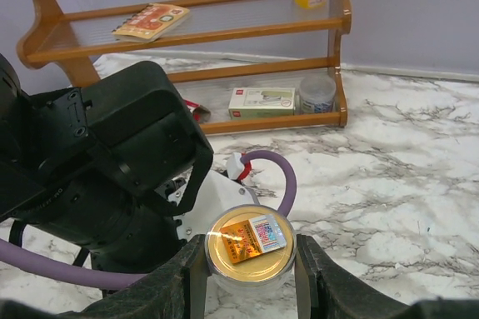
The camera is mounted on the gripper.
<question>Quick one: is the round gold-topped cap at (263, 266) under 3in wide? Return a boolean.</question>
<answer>True</answer>
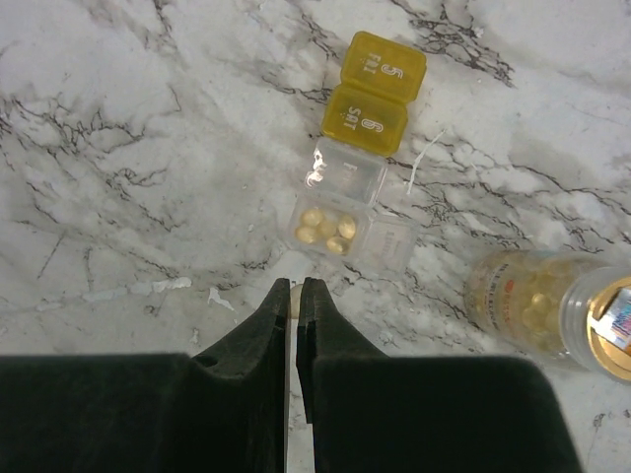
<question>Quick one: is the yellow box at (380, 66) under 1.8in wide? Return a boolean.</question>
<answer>True</answer>
